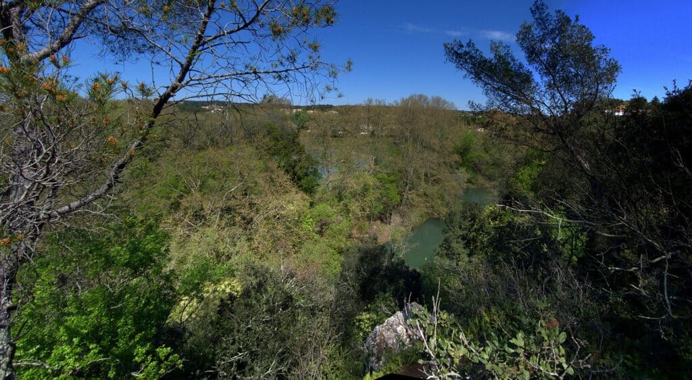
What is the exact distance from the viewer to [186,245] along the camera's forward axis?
1022 cm

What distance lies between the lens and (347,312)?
26.9 ft

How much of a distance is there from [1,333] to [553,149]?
7.29 metres

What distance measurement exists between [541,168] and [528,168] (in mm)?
2384

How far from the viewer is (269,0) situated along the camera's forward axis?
234cm

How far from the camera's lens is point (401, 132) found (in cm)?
2266

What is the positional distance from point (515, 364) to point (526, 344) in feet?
0.44

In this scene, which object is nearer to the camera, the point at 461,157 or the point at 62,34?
the point at 62,34

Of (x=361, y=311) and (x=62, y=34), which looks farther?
(x=361, y=311)

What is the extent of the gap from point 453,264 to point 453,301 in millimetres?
3671

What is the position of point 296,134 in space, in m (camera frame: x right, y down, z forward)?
(-3.23, -3.63, 18.78)

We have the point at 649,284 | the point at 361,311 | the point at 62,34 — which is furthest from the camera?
the point at 361,311

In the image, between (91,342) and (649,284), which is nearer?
(91,342)

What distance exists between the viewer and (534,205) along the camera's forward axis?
513 centimetres

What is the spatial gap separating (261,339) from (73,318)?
3.40 m

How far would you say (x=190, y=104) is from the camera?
2676 millimetres

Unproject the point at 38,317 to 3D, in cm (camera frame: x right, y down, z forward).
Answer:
(-338, 140, 318)

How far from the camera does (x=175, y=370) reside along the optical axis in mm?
4660

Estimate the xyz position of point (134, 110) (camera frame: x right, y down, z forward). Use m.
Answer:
(-1.63, -0.61, 2.23)

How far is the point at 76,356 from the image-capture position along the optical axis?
2822mm

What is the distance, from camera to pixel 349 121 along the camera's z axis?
21891 mm

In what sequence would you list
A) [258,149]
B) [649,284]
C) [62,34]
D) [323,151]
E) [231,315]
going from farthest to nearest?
[323,151] → [258,149] → [231,315] → [649,284] → [62,34]

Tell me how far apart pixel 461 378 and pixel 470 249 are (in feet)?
36.9
